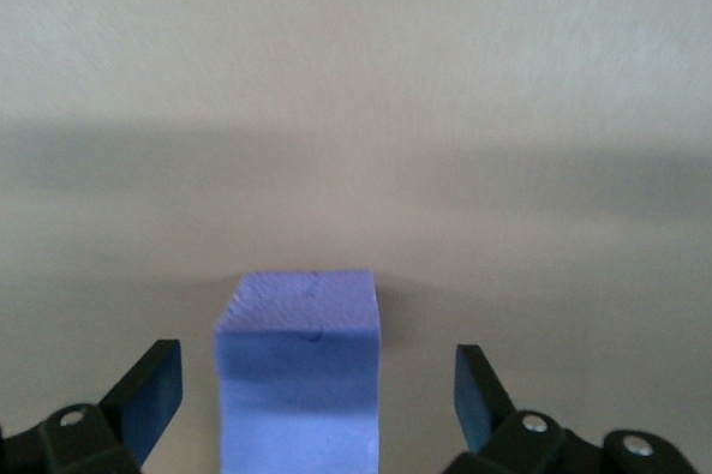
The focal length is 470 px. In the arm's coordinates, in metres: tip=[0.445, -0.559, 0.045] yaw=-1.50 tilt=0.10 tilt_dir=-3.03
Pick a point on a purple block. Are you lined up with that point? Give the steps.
Purple block: pixel (298, 333)
Going straight down, the gripper lands at: (319, 366)
Gap right in the image ~ -0.007 m
Gap up in the image ~ 0.016 m
Image right, in the arm's axes = (cos(yaw), sin(yaw)) = (cos(-1.50), sin(-1.50)) = (0.071, -0.997)
Image up, in the arm's axes = (-sin(yaw), cos(yaw)) = (0.997, 0.071)
Move = gap right * image right + gap up * image up = -0.007 * (0.071, -0.997) + 0.016 * (0.997, 0.071) = (0.015, 0.008) m
Goal = tip + move = (0.445, -0.559) + (0.015, 0.008) = (0.460, -0.551) m
Distance to move = sqrt(0.015**2 + 0.008**2) = 0.017 m
Lined up (within 0.02 m)? 0.017 < 0.02, so yes
